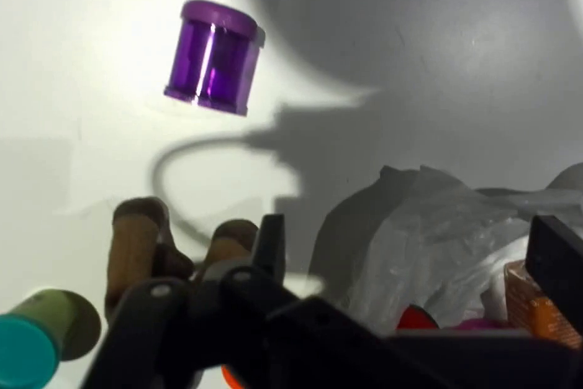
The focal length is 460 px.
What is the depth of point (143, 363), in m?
0.085
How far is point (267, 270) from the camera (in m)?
0.124
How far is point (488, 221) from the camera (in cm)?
31.3
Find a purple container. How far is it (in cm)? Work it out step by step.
Pixel: (213, 63)
Endpoints: (202, 106), (227, 7)
Size in pixels = sqrt((227 - 202)^2 + (106 - 7)^2) = 102 px
Physical size ≈ 5.8 cm
Distance from the camera = focal length * physical size / size in pixels = 460 * 5.8 / 102 = 26.2 cm
